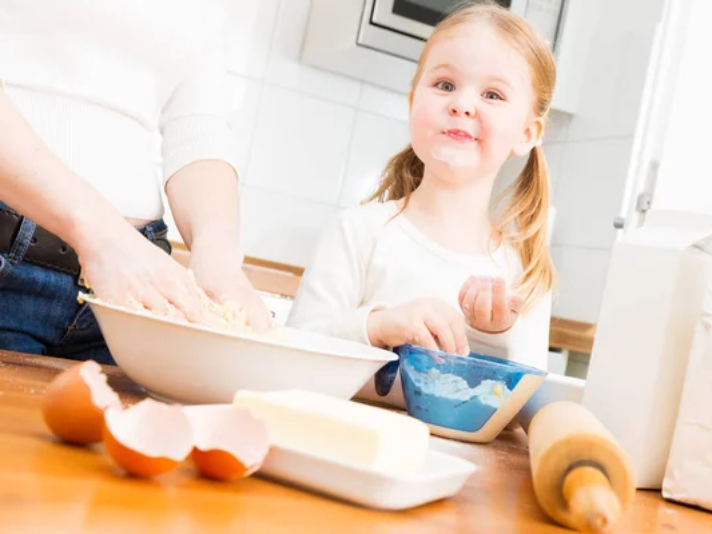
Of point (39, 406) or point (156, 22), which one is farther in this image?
point (156, 22)

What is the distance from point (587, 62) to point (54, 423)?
107 inches

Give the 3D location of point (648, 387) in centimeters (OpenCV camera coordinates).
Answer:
(26, 11, 75)

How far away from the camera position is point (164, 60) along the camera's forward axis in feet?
4.01

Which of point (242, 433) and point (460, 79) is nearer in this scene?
point (242, 433)

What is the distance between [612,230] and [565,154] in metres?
0.42

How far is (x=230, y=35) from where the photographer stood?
8.90ft

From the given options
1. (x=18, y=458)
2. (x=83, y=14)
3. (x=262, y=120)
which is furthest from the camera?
(x=262, y=120)

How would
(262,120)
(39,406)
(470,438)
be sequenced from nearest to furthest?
(39,406), (470,438), (262,120)

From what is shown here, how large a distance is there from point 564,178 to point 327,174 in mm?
812

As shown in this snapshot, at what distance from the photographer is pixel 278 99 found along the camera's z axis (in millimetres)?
2819

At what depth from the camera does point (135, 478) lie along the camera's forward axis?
450 mm

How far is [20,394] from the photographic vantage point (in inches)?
24.9

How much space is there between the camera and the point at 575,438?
537mm

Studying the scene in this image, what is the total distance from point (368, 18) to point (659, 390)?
1.97 metres

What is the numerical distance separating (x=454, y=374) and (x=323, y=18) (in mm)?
2110

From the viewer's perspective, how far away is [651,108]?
2.38 meters

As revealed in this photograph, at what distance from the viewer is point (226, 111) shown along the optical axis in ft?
4.38

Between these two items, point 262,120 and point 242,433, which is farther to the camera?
point 262,120

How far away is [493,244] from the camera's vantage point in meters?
1.43

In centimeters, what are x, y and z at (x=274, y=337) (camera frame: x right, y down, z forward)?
(-8, 7, 83)

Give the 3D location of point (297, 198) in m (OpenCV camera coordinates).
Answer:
(-0.20, -0.23, 2.86)

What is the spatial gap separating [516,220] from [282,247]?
1.40m
